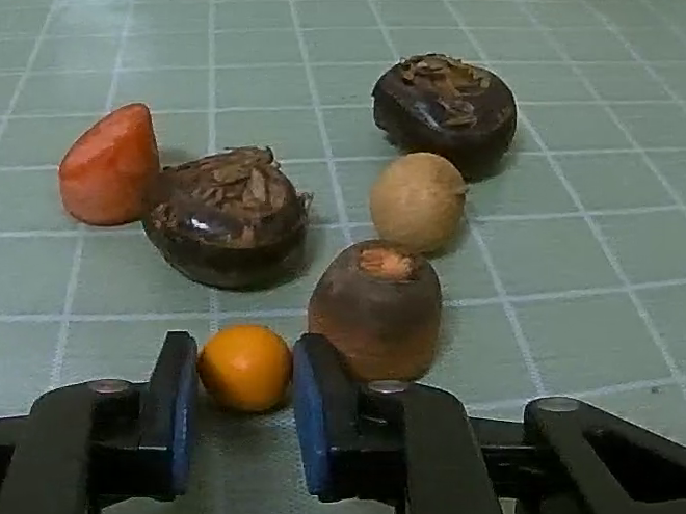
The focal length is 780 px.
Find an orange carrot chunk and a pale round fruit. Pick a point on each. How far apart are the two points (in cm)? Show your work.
Orange carrot chunk: at (109, 166), depth: about 21.3 cm
Pale round fruit: at (419, 203), depth: about 19.4 cm
Difference in the image plane: about 8.2 cm
Depth difference = 21.3 - 19.4 = 1.9 cm
Total distance = sqrt(difference in the image plane^2 + depth difference^2) = sqrt(8.2^2 + 1.9^2) = 8.4 cm
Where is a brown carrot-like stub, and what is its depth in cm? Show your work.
Position in the image: (377, 312)
Edges: (316, 286), (440, 340)
Apparent size = sqrt((440 - 316)^2 + (340 - 286)^2) = 135 px
True size: about 3.0 cm
Distance from the camera = focal length * true size / apparent size = 780 * 3.0 / 135 = 17.3 cm
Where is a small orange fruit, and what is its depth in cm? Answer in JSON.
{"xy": [244, 369], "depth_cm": 15.4}
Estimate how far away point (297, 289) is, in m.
0.198
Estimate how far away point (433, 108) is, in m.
0.231
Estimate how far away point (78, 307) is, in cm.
19.3
